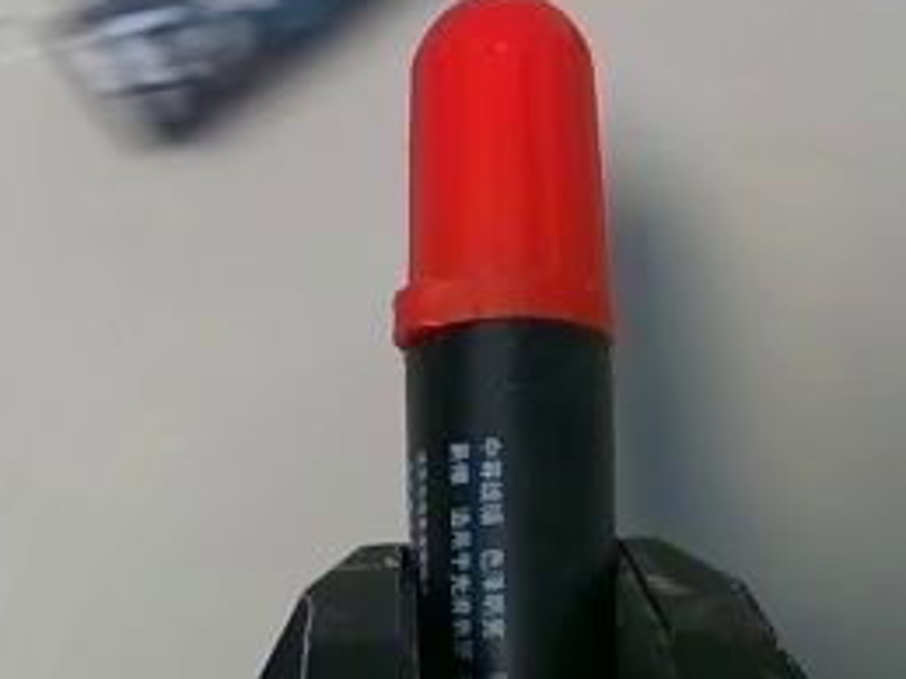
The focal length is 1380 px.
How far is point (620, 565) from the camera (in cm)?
11.3
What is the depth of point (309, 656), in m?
0.10
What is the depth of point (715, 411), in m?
0.17
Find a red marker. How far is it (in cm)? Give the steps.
Position in the image: (508, 197)
Opposite edges: (420, 580), (612, 575)
Span in pixels = √((612 - 420)² + (580 - 575)²) = 192 px
Actual span ≈ 1.5 cm
Distance = focal length · actual span / span in pixels = 1380 · 1.5 / 192 = 10.8 cm
